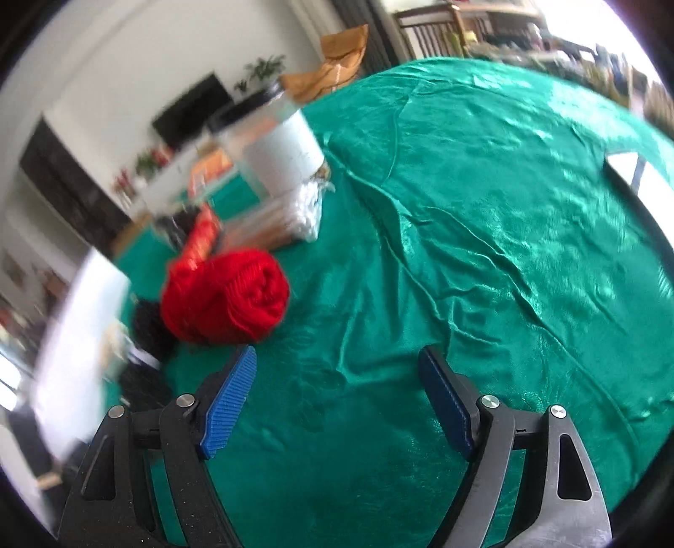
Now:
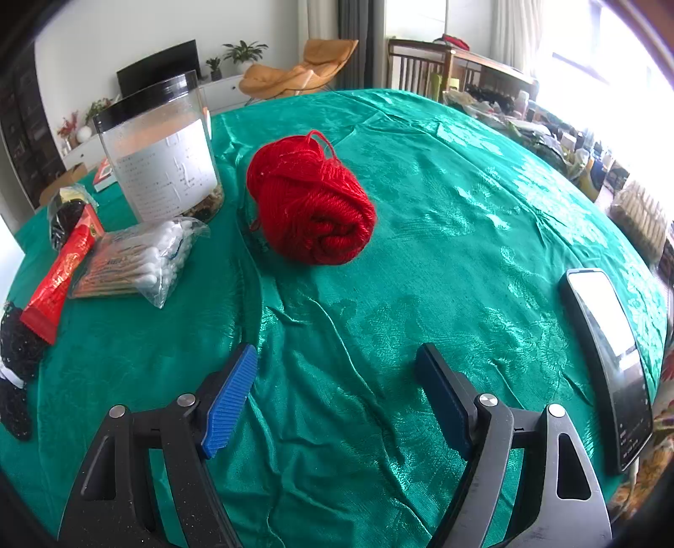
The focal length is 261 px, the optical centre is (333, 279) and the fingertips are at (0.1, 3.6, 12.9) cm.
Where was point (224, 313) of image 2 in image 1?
[369, 230]
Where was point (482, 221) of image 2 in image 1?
[531, 136]
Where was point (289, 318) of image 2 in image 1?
[419, 220]
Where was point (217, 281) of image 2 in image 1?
[353, 215]
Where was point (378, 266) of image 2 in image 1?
[469, 178]
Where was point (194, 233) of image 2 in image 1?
[322, 189]
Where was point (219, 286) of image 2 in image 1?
[357, 217]
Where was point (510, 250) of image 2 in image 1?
[557, 150]
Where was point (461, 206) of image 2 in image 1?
[512, 130]
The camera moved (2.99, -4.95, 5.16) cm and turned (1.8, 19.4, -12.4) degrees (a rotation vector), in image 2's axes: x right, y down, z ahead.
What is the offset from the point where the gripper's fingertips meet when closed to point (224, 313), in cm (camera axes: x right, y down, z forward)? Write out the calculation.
Same point in image 1: (369, 230)
Lens distortion: small
Corrected for the turn = (369, 230) rotated by (-1.8, -19.4, 12.4) degrees = (289, 237)
Parallax in y = 237 - 313 = -76 px
Pixels from centre = 237 - 279 = -42 px
Depth = (focal length * move down - pixels from centre * move ahead) / parallax = (261 * (-4.95) - (-42) * 5.16) / (-76) = (-1291.95 - (-216.72)) / (-76) = -1075.23 / (-76) = 14.1 cm
Right of the camera ~ -6.3 cm
Down from the camera ~ 2.0 cm
From the fingertips = (right, down, depth) - fingertips = (-6.3, 2.0, 14.1) - (0.1, 3.6, 12.9) = (-6.4, -1.6, 1.2) cm
Between the fingers? no
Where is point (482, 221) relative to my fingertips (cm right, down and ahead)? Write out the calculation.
Same point in image 1: (531, 136)
Lens distortion: too large to triangulate
Estimated depth ~ 18.6 cm
Right of the camera ~ 12.3 cm
Down from the camera ~ -4.7 cm
From the fingertips = (right, down, depth) - fingertips = (12.3, -4.7, 18.6) - (0.1, 3.6, 12.9) = (12.2, -8.3, 5.7) cm
Between the fingers? no
